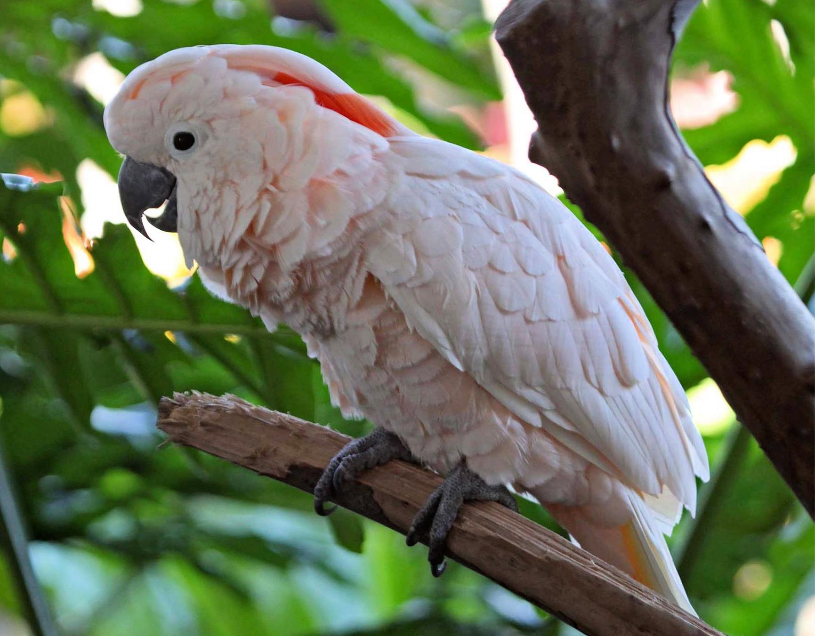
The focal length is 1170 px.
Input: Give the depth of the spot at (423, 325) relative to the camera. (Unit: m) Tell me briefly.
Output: The spot at (423, 325) lies at roughly 0.658 metres from the camera.
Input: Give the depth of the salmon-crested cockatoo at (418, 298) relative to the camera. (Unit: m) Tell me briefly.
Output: The salmon-crested cockatoo at (418, 298) lies at roughly 0.658 metres from the camera.
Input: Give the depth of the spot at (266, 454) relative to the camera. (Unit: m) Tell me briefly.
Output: The spot at (266, 454) lies at roughly 0.668 metres from the camera.
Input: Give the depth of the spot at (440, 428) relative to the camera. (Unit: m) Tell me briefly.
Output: The spot at (440, 428) lies at roughly 0.687 metres from the camera.
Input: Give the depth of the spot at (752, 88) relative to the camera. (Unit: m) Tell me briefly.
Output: The spot at (752, 88) lies at roughly 0.933 metres from the camera.
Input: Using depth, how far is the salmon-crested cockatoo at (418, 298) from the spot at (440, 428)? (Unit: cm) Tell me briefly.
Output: The salmon-crested cockatoo at (418, 298) and the spot at (440, 428) sit about 8.2 centimetres from each other.
